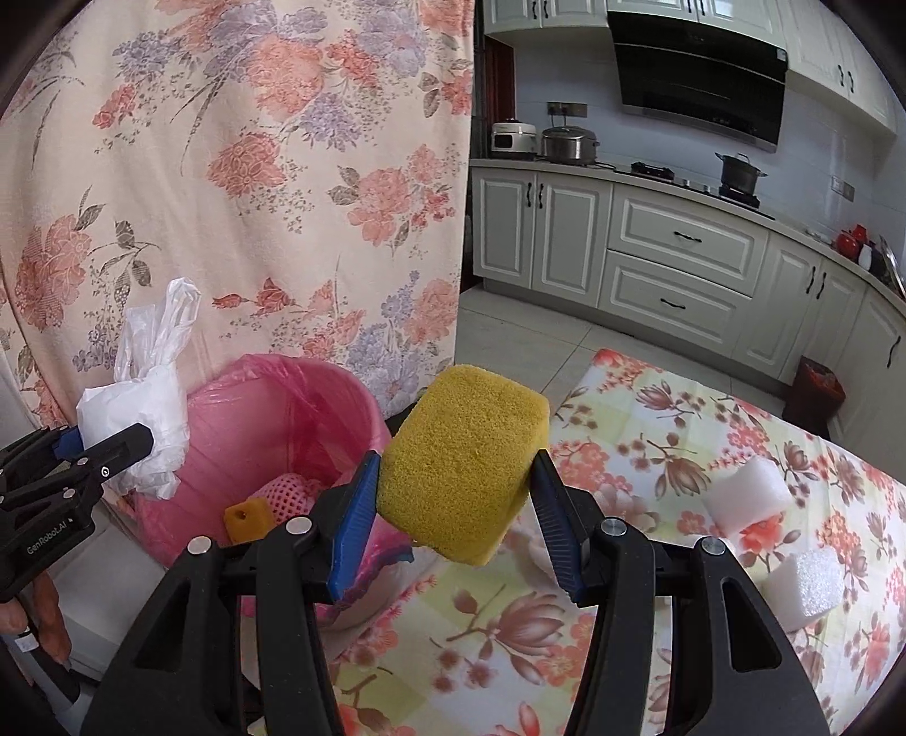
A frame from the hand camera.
Tell me the distance from the camera to the chunky yellow sponge.
A) 11.0 centimetres
B) 15.7 centimetres
A
How wide should I open the fingers to get around the chunky yellow sponge?
A) 3.5 centimetres
B) 7.1 centimetres
C) 4.9 centimetres
D) 2.4 centimetres
C
What's the z-distance of the flowery cloth from the camera?
A) 33.2 centimetres
B) 56.0 centimetres
A
